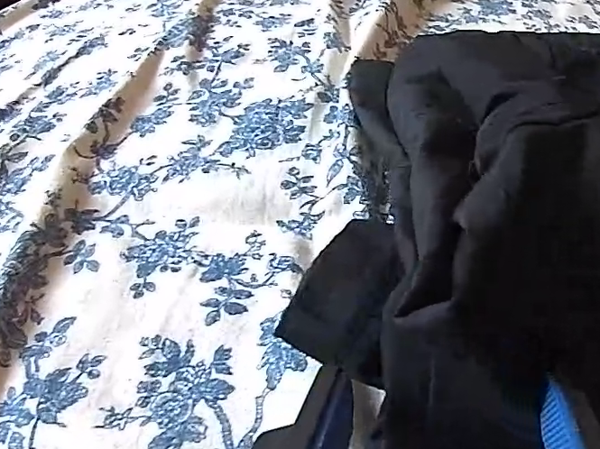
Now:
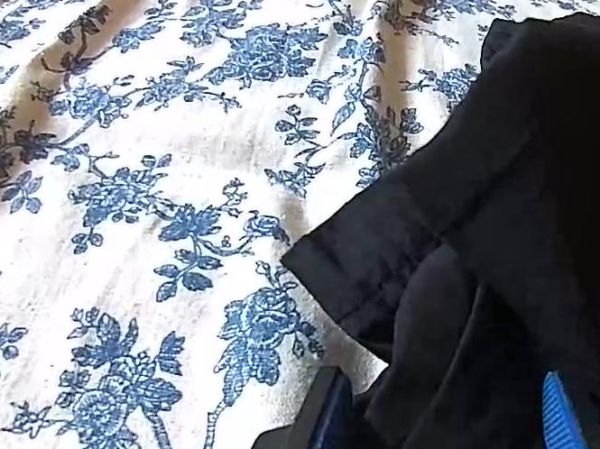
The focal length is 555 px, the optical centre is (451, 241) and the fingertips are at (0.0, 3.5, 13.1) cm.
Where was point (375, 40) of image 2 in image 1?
[352, 106]
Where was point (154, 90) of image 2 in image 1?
[176, 166]
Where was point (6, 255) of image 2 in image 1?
[78, 305]
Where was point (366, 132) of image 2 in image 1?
[355, 183]
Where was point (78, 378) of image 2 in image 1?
[151, 385]
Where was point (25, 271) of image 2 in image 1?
[96, 315]
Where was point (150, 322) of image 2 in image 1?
[203, 340]
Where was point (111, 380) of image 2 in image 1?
[178, 384]
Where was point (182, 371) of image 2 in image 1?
[232, 371]
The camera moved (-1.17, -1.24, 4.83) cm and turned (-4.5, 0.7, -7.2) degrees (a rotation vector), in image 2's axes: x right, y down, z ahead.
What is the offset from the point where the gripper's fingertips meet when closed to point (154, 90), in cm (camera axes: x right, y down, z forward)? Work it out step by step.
Same point in image 1: (176, 166)
Lens distortion: too large to triangulate
Depth by eye ≈ 21.4 cm
Right of the camera ≈ -13.2 cm
Down from the camera ≈ -6.7 cm
From the fingertips = (right, down, depth) − fingertips = (-13.2, -6.7, 21.4) − (0.0, 3.5, 13.1) = (-13.2, -10.2, 8.3) cm
Is that point where the fingertips would close? no
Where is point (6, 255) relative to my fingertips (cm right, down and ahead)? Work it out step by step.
Same point in image 1: (78, 305)
Lens distortion: too large to triangulate
Depth by eye ≈ 13.0 cm
Right of the camera ≈ -13.7 cm
Down from the camera ≈ 0.4 cm
From the fingertips = (right, down, depth) − fingertips = (-13.7, 0.4, 13.0) − (0.0, 3.5, 13.1) = (-13.7, -3.1, -0.1) cm
Is that point where the fingertips would close? no
